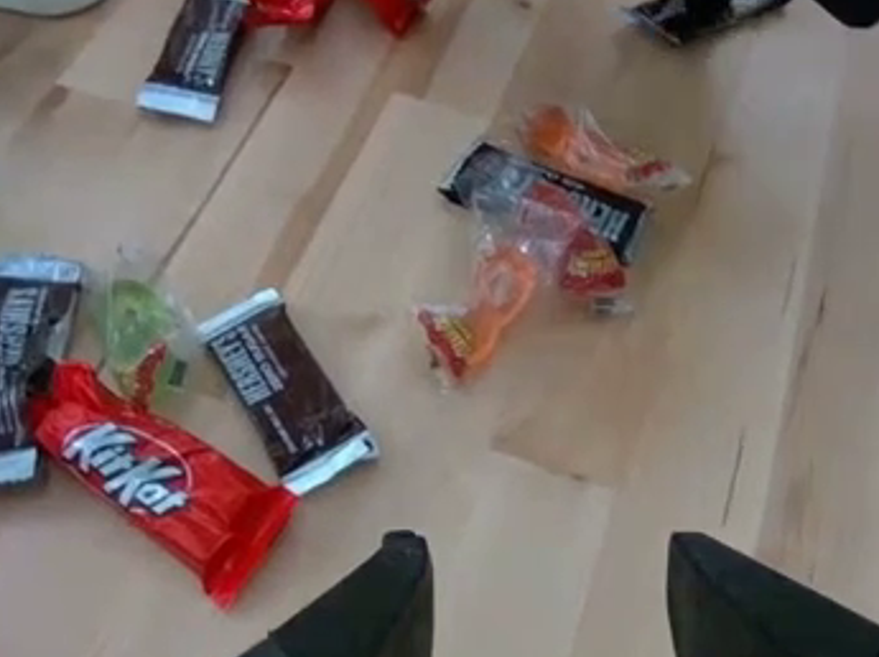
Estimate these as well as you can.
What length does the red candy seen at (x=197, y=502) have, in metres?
Around 0.084 m
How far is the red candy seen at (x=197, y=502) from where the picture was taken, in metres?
Around 0.242 m
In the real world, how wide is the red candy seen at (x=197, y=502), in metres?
Around 0.030 m
